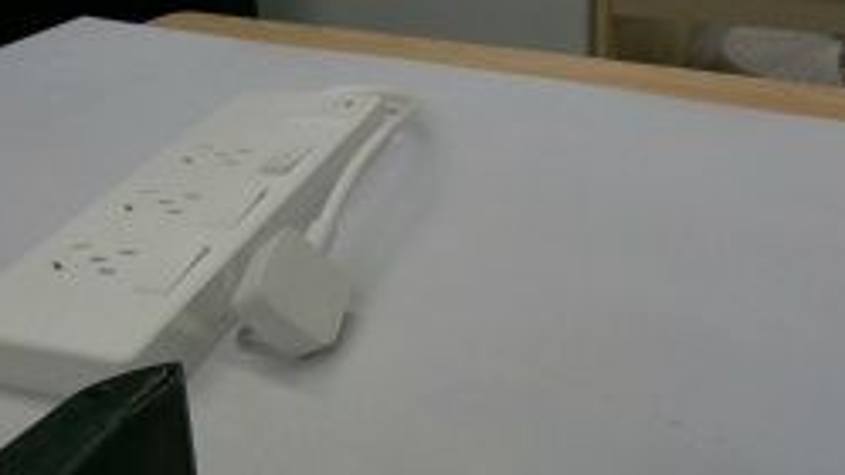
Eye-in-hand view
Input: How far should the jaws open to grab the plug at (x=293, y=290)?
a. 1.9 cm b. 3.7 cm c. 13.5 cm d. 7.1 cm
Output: b. 3.7 cm
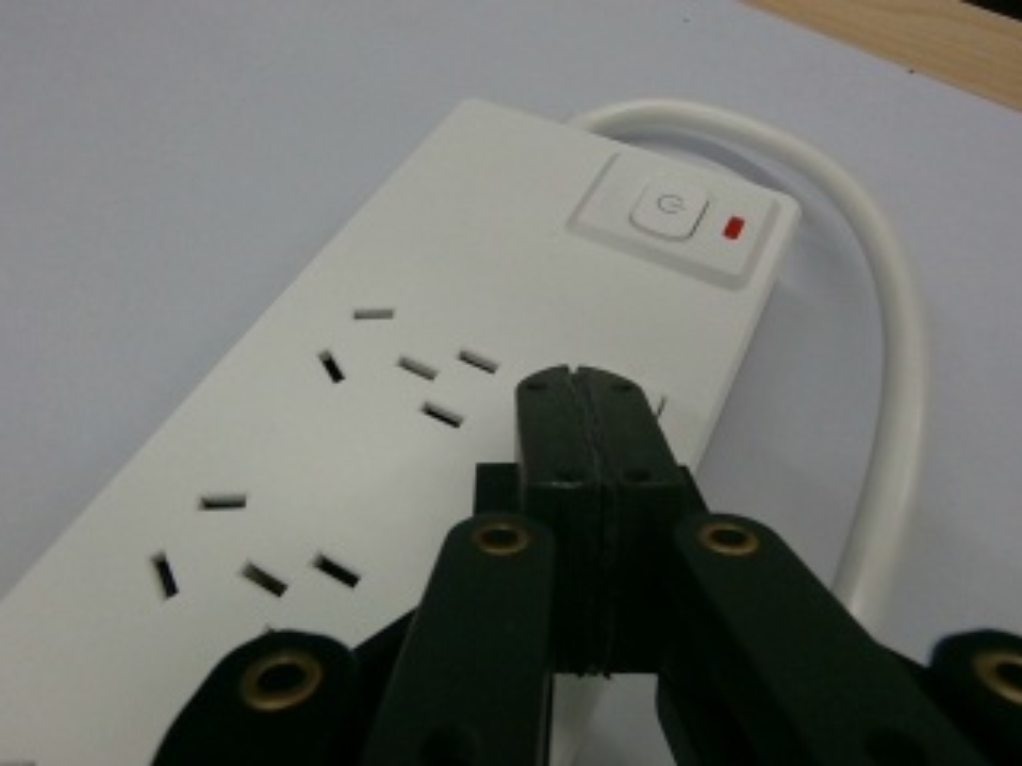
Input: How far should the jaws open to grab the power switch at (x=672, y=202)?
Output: 1.3 cm
